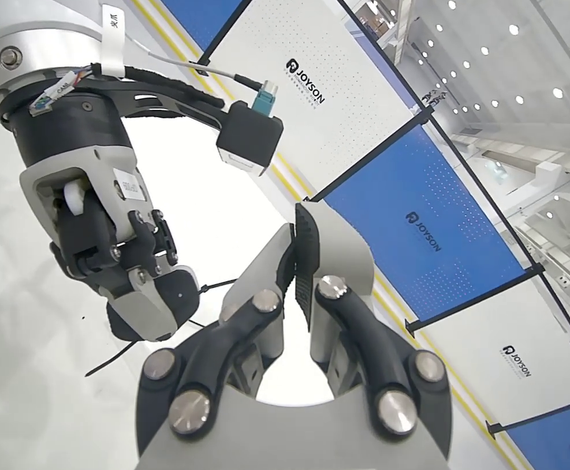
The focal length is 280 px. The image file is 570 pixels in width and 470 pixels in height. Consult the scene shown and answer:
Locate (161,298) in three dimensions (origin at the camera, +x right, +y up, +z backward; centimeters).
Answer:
(-8.0, -4.2, -19.2)

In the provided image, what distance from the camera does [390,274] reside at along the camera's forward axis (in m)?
2.39

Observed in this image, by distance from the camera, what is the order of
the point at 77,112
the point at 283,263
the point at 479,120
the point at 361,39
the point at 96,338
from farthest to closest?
the point at 479,120, the point at 361,39, the point at 96,338, the point at 77,112, the point at 283,263

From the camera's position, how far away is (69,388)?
24.0cm

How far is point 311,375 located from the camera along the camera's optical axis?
446 millimetres

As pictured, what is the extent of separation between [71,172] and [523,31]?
225.86 inches

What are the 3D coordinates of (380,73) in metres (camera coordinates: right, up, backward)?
(0.596, 1.009, -1.638)

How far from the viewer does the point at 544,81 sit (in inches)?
150.15

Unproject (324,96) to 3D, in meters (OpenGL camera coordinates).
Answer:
(0.256, 0.903, -1.783)

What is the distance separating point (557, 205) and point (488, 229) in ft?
15.28

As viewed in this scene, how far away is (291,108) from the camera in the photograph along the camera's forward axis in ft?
6.16

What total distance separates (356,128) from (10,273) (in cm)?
187.8

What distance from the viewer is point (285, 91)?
1.83 meters

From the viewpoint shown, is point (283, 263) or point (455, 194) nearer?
point (283, 263)

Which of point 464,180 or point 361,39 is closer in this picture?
point 361,39

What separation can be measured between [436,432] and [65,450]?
0.28 meters

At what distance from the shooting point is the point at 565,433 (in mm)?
2292

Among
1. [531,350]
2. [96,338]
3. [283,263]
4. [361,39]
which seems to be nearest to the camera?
[283,263]

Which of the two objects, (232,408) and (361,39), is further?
(361,39)

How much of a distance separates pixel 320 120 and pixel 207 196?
1.59 meters

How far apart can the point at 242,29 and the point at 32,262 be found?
2.00 meters

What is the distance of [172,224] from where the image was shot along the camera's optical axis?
404 millimetres

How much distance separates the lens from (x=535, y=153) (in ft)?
14.72
